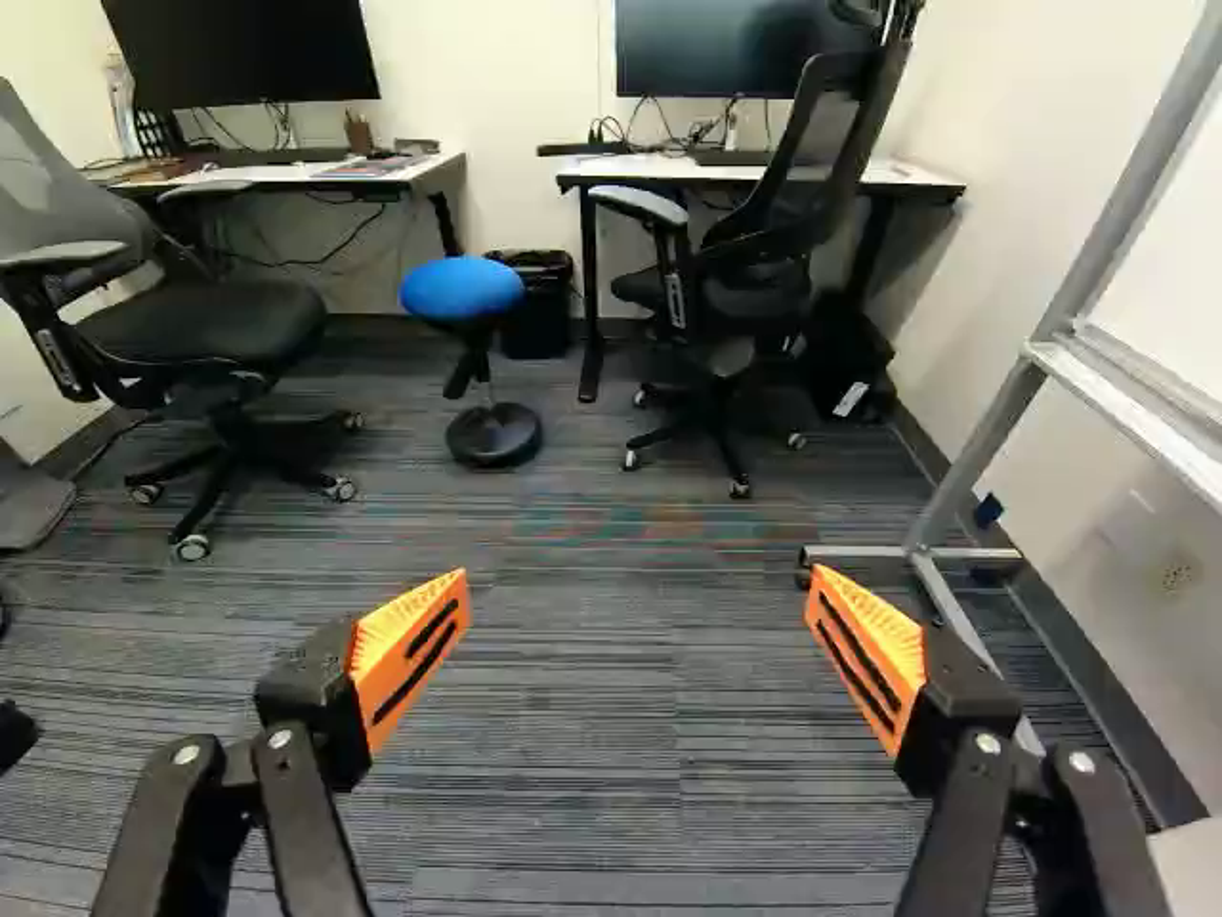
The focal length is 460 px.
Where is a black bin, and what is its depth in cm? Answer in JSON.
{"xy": [531, 329], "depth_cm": 200.1}
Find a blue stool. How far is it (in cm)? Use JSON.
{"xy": [461, 295], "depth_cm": 115.8}
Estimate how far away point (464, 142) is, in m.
1.761
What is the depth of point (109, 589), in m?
1.150
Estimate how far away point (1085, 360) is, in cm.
69.3
